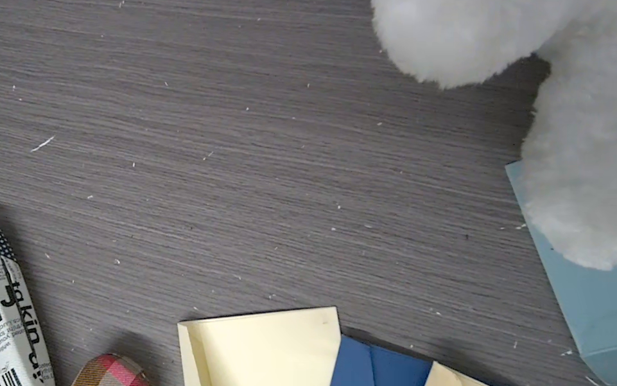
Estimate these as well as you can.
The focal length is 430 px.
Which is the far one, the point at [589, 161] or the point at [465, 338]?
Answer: point at [465, 338]
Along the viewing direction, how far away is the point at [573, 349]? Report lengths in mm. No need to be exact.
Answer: 296
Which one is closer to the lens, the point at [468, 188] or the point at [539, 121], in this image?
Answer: point at [539, 121]
